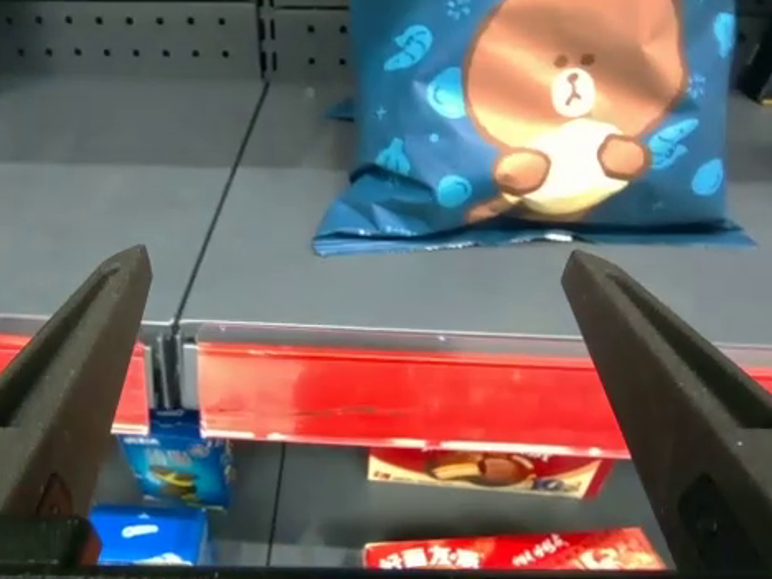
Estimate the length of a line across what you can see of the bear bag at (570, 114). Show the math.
Real size ≈ 15.7 cm
Edges: (357, 120), (726, 111)
Size in pixels = sqrt((726 - 357)^2 + (120 - 111)^2) = 369 px
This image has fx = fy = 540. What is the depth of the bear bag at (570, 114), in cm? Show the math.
Depth = focal length * real size / size in pixels = 540 * 15.7 / 369 = 23.0 cm
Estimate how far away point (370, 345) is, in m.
0.219
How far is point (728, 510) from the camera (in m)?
0.073
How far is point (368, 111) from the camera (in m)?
0.250
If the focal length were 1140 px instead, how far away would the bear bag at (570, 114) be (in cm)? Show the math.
Depth = focal length * real size / size in pixels = 1140 * 15.7 / 369 = 48.5 cm
